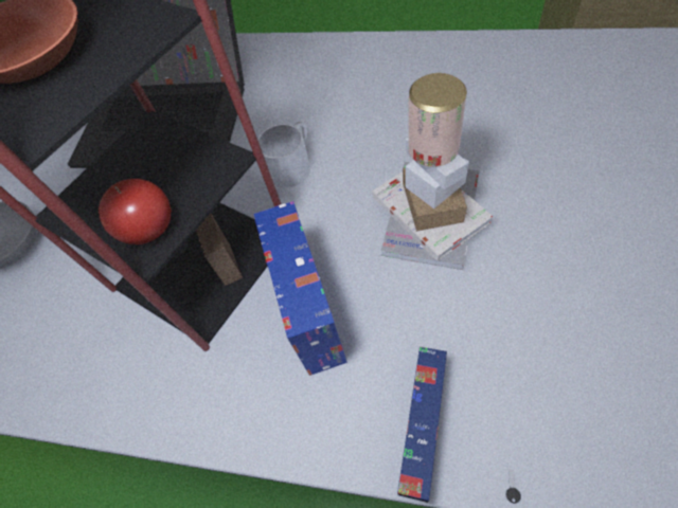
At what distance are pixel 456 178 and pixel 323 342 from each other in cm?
30.7

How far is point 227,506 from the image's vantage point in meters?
1.488

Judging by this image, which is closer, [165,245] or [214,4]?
[165,245]

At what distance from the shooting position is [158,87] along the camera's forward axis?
42.93 inches

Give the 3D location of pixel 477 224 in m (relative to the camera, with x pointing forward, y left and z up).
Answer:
(0.770, -0.227, 0.048)

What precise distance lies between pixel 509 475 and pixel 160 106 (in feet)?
3.246

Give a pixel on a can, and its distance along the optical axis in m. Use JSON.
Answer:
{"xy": [435, 119], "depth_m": 0.596}

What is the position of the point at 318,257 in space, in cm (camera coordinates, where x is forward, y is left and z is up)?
(81.5, 3.6, -0.6)

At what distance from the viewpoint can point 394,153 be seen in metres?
0.918

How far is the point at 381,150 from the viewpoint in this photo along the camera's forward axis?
0.926m

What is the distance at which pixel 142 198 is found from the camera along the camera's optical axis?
0.551 meters

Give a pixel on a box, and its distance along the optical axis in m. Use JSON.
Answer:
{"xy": [299, 290], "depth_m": 0.604}

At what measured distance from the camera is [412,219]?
79.0cm

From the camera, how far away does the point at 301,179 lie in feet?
2.954

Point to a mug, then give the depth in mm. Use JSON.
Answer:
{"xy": [281, 145], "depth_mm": 922}

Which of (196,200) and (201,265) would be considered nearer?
(196,200)

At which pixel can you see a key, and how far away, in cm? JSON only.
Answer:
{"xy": [513, 489], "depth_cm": 59.7}

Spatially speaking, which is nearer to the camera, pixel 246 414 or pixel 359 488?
pixel 359 488

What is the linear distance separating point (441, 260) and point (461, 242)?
0.158 feet

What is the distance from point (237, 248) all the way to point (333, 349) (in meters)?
0.295

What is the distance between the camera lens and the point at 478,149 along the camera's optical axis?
0.898 metres
